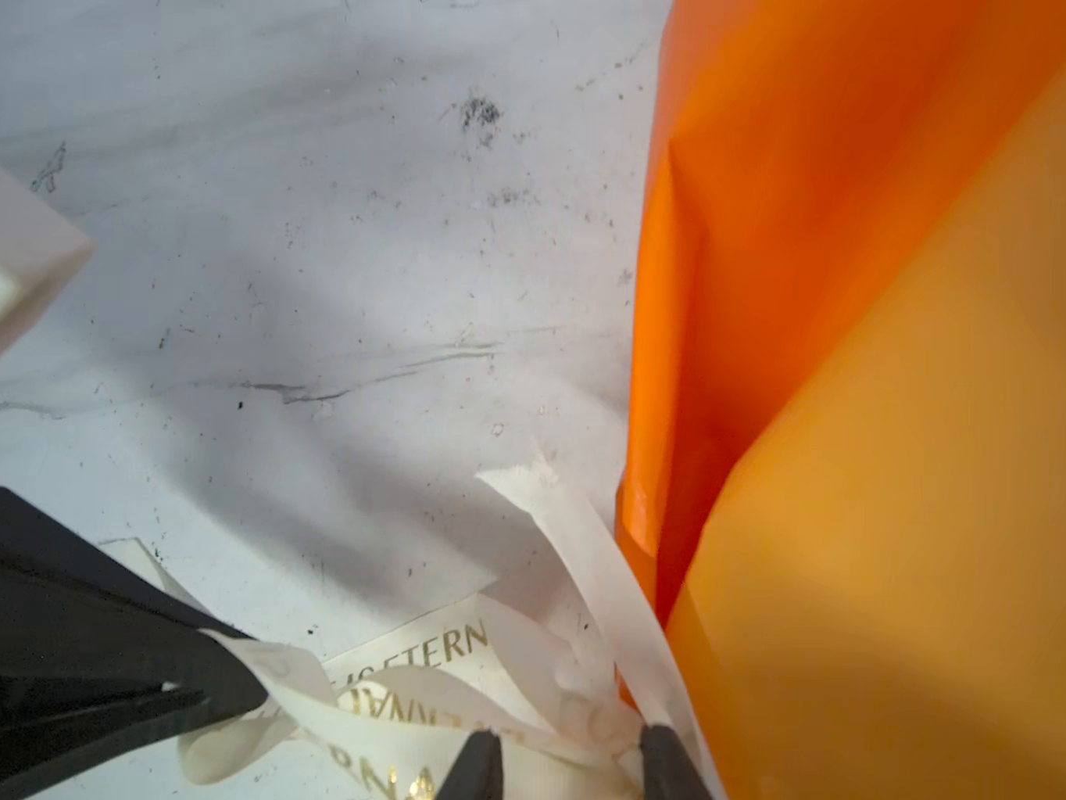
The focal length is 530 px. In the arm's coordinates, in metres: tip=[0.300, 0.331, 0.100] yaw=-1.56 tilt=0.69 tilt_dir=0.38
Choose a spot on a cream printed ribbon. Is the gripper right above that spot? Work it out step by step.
Cream printed ribbon: at (409, 651)
Where the gripper would land: (627, 663)
Error right in the picture ≈ -0.079 m
Error up in the picture ≈ 0.001 m
Picture right, in the arm's axes = (cos(yaw), sin(yaw)) = (cos(-1.56), sin(-1.56)) = (0.011, -1.000)
Picture up, in the arm's axes = (-sin(yaw), cos(yaw)) = (1.000, 0.011)
Move = error right × picture right + error up × picture up = -0.079 × (0.011, -1.000) + 0.001 × (1.000, 0.011) = (0.000, 0.079) m
Target = tip + move = (0.300, 0.331) + (0.000, 0.079) = (0.300, 0.410) m
Distance to move = √(0.000² + 0.079²) = 0.079 m
Lined up (within 0.02 m)? 0.079 ≥ 0.02, so no
